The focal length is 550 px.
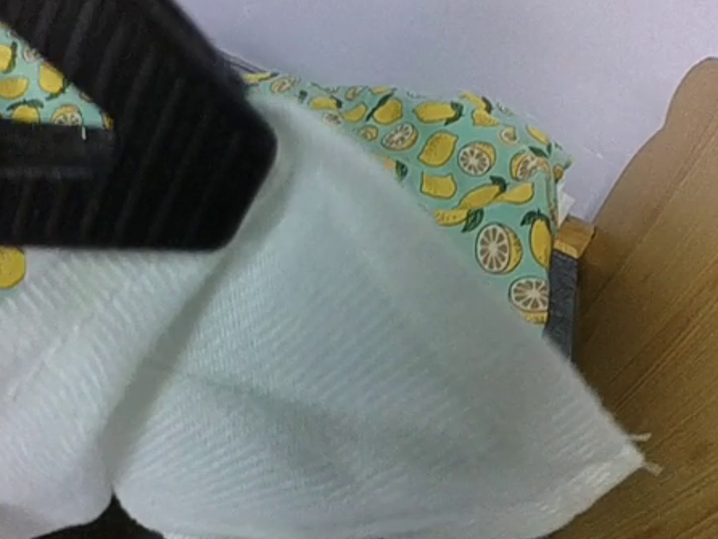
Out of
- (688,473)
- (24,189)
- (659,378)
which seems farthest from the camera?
(659,378)

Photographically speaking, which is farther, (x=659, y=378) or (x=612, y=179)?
(x=612, y=179)

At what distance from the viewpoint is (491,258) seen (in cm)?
22.2

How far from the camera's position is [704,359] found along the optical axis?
0.181 metres

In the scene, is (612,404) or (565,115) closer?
(612,404)

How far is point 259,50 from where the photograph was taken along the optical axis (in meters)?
0.677

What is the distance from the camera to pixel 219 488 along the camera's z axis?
6.2cm

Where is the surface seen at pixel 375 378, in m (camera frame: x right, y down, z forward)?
(0.002, 0.012, 0.058)

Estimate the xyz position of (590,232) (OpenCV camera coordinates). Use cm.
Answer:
(17.0, -2.9, 38.3)

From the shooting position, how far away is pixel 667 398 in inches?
7.76

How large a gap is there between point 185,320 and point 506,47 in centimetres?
51.2

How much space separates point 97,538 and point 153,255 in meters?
0.206

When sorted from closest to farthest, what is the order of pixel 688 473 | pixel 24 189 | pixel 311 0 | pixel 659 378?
1. pixel 24 189
2. pixel 688 473
3. pixel 659 378
4. pixel 311 0

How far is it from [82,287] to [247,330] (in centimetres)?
1.9

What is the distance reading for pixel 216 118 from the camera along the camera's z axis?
0.163 ft

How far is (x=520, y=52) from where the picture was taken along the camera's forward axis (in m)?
0.488

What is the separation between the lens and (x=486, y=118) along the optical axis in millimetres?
293

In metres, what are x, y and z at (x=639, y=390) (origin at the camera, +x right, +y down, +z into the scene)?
(0.126, 0.052, 0.222)

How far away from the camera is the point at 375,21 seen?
1.839 ft

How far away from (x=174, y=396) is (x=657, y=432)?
0.198 m

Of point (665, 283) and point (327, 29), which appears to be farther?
point (327, 29)

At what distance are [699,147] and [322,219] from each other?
0.868 feet
